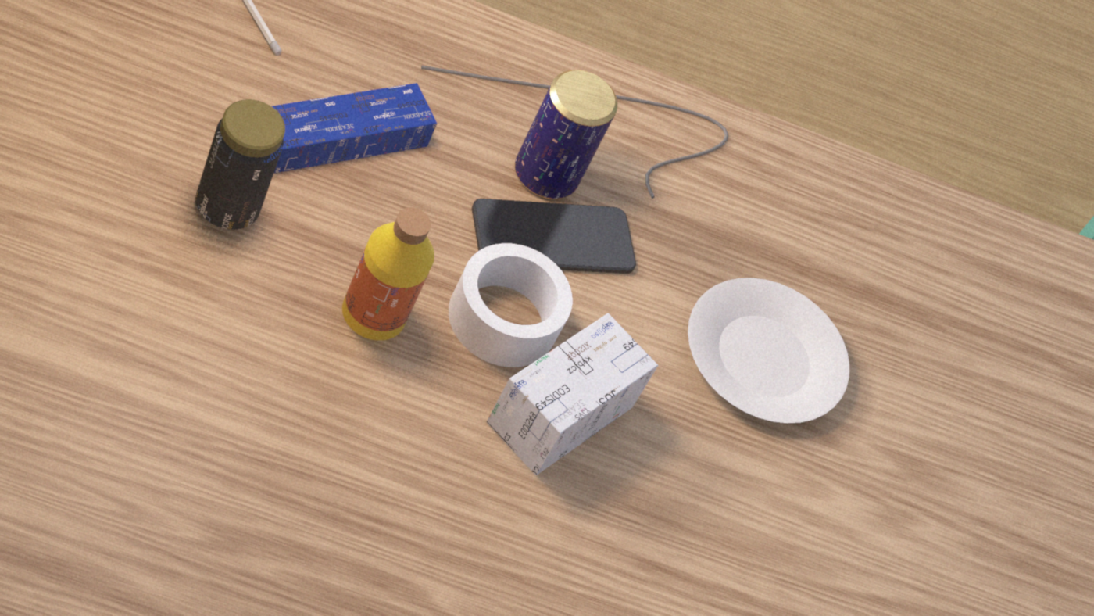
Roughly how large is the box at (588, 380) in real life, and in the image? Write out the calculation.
Actual size ≈ 14.7 cm
Edge pixels: (503, 440), (639, 345)
Size in pixels = √((639 − 503)² + (440 − 345)²) = 166 px
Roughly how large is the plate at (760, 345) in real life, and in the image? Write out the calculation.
Actual size ≈ 16.1 cm
Edge pixels: (695, 306), (842, 394)
Size in pixels = √((842 − 695)² + (394 − 306)²) = 171 px
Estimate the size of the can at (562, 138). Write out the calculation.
Actual size ≈ 13.2 cm
Edge pixels: (535, 194), (595, 75)
Size in pixels = √((595 − 535)² + (194 − 75)²) = 133 px
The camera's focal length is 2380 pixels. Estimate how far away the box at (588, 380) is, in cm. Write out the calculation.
Distance from the camera = focal length × actual size ÷ size in pixels = 2380 × 14.7 ÷ 166 = 210.8 cm
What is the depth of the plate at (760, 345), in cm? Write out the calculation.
Distance from the camera = focal length × actual size ÷ size in pixels = 2380 × 16.1 ÷ 171 = 224.1 cm
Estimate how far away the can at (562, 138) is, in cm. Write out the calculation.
Distance from the camera = focal length × actual size ÷ size in pixels = 2380 × 13.2 ÷ 133 = 236.2 cm
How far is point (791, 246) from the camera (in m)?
2.342
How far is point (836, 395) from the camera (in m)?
2.232
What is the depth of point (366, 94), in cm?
223.7
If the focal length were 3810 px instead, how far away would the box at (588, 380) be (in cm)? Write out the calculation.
Distance from the camera = focal length × actual size ÷ size in pixels = 3810 × 14.7 ÷ 166 = 337.4 cm
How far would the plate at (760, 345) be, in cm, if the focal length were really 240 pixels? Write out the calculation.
Distance from the camera = focal length × actual size ÷ size in pixels = 240 × 16.1 ÷ 171 = 22.6 cm
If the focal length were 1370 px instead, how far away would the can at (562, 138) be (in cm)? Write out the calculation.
Distance from the camera = focal length × actual size ÷ size in pixels = 1370 × 13.2 ÷ 133 = 136.0 cm
